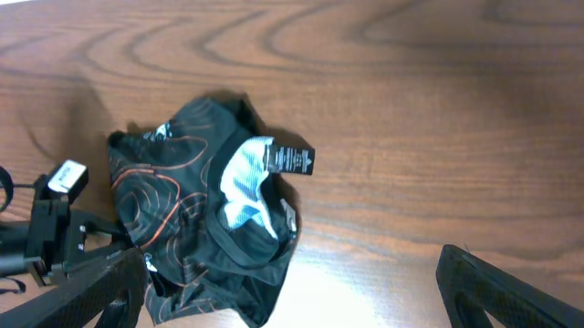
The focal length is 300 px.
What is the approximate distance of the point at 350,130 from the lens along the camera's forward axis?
325mm

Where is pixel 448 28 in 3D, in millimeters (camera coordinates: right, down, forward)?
(167, -140, 307)

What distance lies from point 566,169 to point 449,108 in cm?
11.5

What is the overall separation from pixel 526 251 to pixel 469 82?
17.1 centimetres

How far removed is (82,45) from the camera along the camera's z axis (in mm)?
435

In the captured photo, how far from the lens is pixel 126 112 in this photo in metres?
0.404

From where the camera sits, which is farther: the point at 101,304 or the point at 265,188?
the point at 265,188

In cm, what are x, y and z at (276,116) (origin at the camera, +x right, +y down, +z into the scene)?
(-1.4, -5.4, 34.8)

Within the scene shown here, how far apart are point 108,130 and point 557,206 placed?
0.526 meters

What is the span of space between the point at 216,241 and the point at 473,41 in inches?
13.43

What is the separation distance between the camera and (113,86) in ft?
1.357

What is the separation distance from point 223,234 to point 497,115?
1.000 feet

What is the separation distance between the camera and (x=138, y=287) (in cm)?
9.3

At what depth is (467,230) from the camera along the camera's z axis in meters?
0.288

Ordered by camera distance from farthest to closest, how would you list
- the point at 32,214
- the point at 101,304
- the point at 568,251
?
the point at 32,214
the point at 568,251
the point at 101,304

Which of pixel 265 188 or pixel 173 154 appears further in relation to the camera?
pixel 173 154

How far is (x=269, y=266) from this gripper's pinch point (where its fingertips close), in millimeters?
238

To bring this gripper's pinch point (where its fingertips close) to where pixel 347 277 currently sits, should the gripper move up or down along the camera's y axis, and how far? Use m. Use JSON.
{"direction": "down", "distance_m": 0.087}

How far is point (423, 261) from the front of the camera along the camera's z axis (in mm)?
296

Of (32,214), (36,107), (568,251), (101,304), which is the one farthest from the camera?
(36,107)

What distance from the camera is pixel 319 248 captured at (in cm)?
32.3

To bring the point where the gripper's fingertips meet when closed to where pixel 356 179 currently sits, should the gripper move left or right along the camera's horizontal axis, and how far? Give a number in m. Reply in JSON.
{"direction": "right", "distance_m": 0.072}

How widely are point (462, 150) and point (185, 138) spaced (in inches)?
11.87

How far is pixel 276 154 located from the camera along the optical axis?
12.54 inches

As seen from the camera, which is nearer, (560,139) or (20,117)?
(560,139)

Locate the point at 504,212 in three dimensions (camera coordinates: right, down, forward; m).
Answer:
(0.206, 0.048, 0.281)

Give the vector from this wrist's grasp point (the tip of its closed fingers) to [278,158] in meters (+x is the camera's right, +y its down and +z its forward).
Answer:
(-0.011, -0.039, 0.224)
